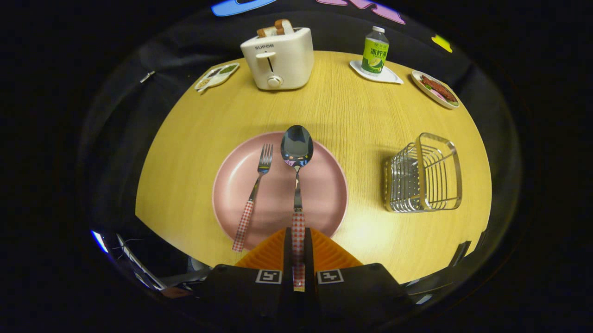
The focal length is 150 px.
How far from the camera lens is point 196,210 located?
0.811 ft

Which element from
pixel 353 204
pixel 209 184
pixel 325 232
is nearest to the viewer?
pixel 325 232

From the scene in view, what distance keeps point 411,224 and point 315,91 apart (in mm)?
366

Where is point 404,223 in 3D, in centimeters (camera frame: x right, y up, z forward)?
(17.4, -9.7, 19.7)

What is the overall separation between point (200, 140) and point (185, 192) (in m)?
0.14

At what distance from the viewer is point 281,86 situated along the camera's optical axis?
0.933 feet

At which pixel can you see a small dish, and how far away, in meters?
[217, 76], 0.364 meters

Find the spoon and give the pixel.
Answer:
[297, 152]

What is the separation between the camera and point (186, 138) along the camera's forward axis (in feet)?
1.01

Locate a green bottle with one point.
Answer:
(375, 51)

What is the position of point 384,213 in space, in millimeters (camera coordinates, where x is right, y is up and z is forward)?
(135, -75, 209)

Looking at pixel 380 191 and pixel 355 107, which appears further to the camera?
pixel 355 107

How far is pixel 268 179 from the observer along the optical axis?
243mm

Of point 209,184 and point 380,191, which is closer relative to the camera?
point 380,191

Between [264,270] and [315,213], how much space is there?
154mm

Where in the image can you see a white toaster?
(277, 58)

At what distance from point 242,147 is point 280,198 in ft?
0.39

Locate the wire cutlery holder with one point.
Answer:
(424, 173)

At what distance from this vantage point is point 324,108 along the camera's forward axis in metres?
0.28

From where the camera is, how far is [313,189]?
0.23 metres

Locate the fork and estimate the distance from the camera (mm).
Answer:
[254,192], 231 mm

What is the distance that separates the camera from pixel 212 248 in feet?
0.72

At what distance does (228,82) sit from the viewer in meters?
0.36
